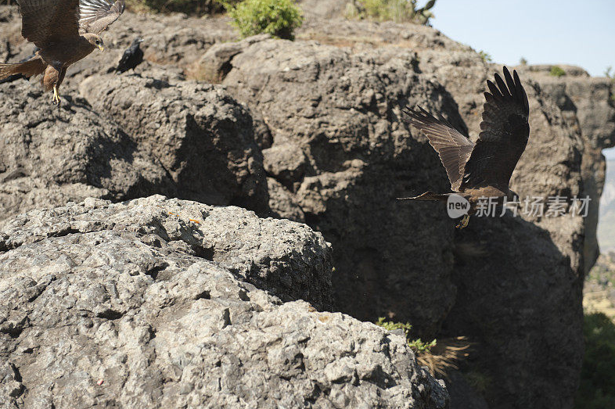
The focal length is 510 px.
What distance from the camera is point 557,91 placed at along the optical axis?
1773cm

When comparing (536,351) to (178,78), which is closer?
(178,78)

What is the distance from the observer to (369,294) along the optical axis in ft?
27.1

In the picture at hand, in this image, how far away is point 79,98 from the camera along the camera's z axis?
635 centimetres

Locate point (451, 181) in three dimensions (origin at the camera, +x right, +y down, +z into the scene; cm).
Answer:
(155, -25, 550)

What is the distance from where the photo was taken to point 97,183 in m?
5.25

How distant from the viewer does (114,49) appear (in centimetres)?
875

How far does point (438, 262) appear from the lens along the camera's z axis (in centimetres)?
854

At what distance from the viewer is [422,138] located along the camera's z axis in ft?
27.6

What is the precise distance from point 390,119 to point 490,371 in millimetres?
5179

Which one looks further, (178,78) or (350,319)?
(178,78)

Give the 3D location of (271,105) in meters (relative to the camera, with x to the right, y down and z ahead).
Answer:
(-0.57, -1.58, 8.10)

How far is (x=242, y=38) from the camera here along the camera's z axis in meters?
9.95

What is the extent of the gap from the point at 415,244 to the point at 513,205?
3564 mm

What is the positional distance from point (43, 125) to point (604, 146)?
21199mm

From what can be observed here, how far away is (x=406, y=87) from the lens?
8614 mm

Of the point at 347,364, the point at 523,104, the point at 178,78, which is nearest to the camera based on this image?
the point at 347,364

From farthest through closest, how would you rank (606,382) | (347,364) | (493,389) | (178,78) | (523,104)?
(606,382) → (493,389) → (178,78) → (523,104) → (347,364)

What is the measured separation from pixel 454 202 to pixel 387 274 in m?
2.79

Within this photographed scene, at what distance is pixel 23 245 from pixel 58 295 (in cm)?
84

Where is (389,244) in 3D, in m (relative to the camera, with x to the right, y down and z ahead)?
(1.34, 0.65, 8.31)

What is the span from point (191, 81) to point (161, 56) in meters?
2.77

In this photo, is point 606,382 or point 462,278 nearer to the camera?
point 462,278
